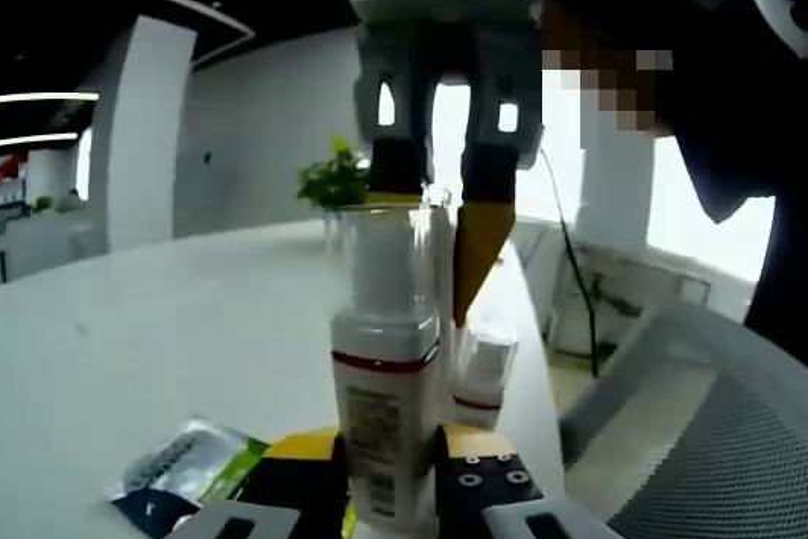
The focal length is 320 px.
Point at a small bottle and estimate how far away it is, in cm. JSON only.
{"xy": [385, 330], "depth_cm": 7.9}
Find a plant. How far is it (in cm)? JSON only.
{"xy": [334, 182], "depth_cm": 101.6}
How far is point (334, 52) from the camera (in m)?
2.151
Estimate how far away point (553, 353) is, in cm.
203.3
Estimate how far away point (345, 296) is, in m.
0.081
